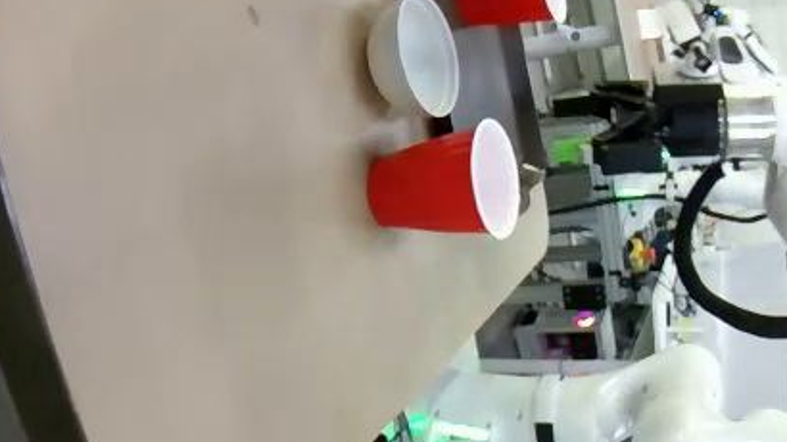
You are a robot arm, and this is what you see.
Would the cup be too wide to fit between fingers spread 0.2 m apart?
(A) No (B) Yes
(A) No
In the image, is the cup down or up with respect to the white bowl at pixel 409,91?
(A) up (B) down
(B) down
